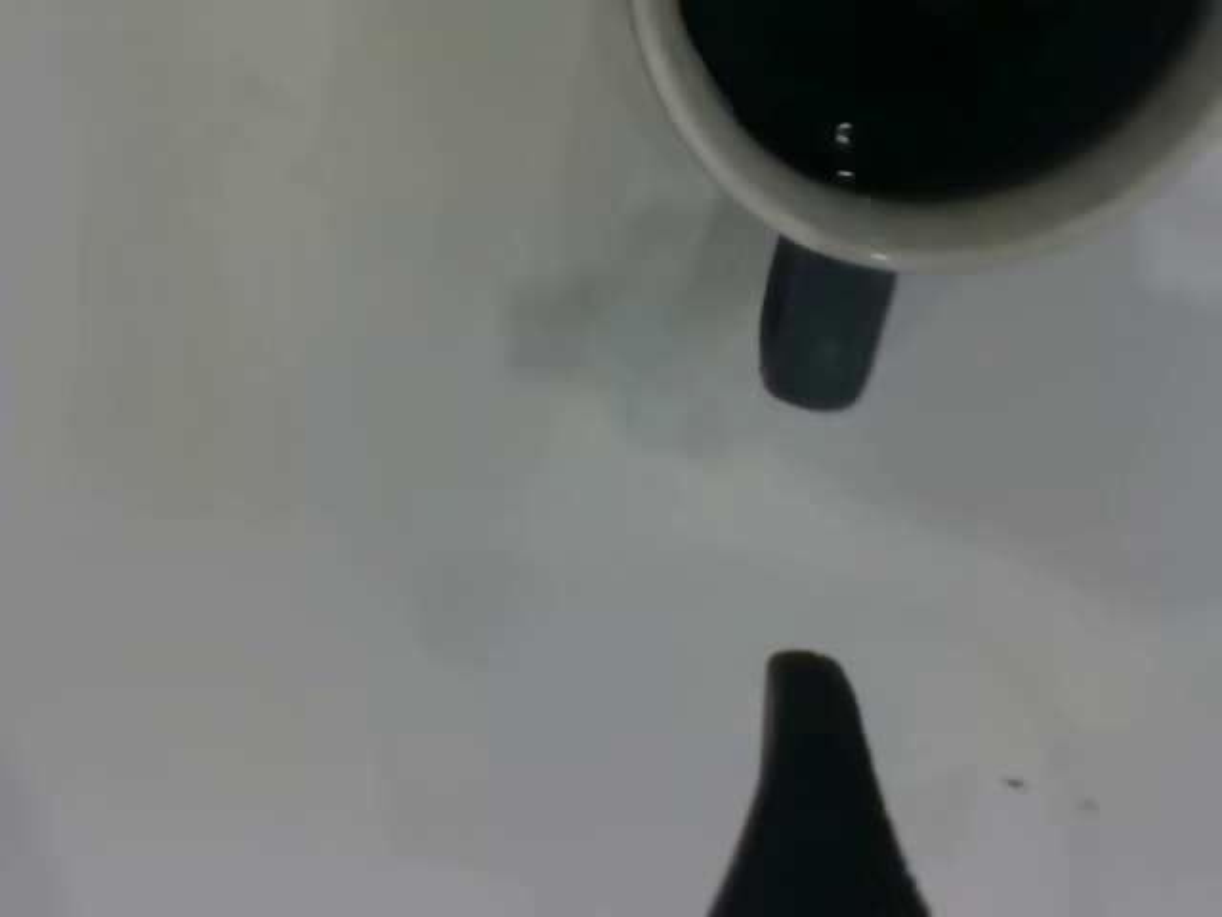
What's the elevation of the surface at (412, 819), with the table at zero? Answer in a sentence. Measured up from the table, the surface at (412, 819) is at 0 mm.
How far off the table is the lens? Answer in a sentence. The lens's height over the table is 256 mm.
